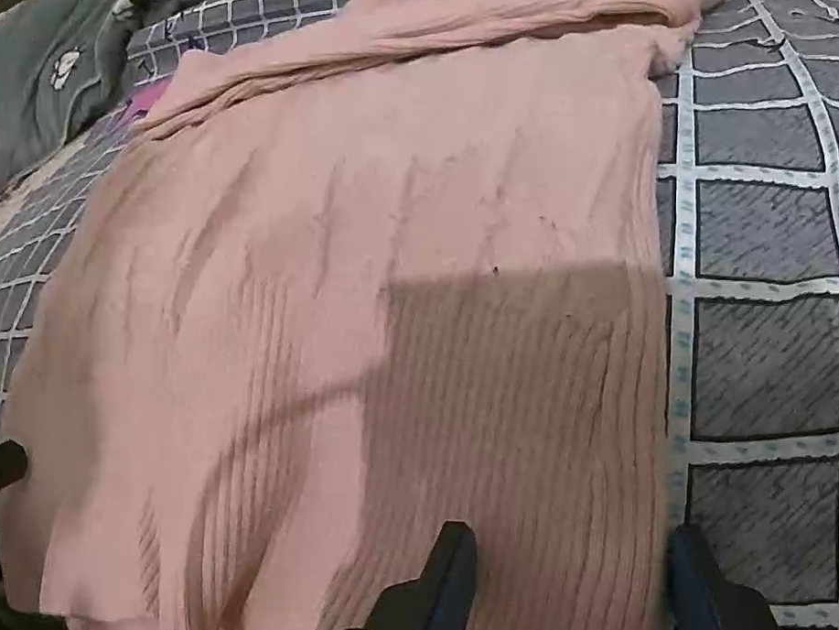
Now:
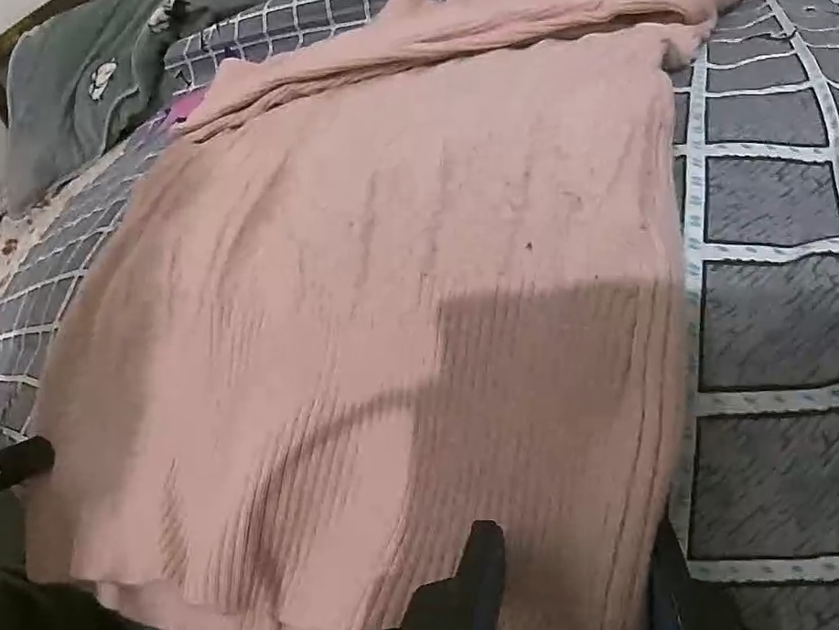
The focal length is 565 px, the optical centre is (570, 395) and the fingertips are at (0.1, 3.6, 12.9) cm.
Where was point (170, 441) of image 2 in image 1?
[133, 460]
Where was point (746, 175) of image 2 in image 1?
[739, 201]
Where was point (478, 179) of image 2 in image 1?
[448, 190]
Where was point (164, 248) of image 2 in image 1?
[124, 250]
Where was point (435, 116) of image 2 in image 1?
[404, 119]
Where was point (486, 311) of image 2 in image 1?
[450, 331]
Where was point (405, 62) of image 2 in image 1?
[373, 58]
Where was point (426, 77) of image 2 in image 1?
[396, 75]
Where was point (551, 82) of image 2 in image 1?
[527, 87]
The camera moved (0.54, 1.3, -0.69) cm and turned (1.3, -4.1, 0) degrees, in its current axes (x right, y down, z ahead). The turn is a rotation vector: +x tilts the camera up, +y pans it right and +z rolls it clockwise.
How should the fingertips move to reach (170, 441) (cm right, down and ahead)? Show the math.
In image 1: (133, 460)
Lens distortion: too large to triangulate
Estimated depth ≈ 16.2 cm
Right of the camera ≈ -14.1 cm
Down from the camera ≈ 1.6 cm
Offset = (right, down, depth) − fingertips = (-14.1, 1.6, 16.2) − (0.1, 3.6, 12.9) = (-14.2, -2.0, 3.3) cm
Would the fingertips close on that exact spot? no
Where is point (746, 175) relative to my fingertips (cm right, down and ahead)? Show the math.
In image 1: (739, 201)
Lens distortion: too large to triangulate
Estimated depth ≈ 14.2 cm
Right of the camera ≈ 4.9 cm
Down from the camera ≈ -6.1 cm
Offset = (right, down, depth) − fingertips = (4.9, -6.1, 14.2) − (0.1, 3.6, 12.9) = (4.8, -9.7, 1.3) cm
Would the fingertips close on that exact spot? no
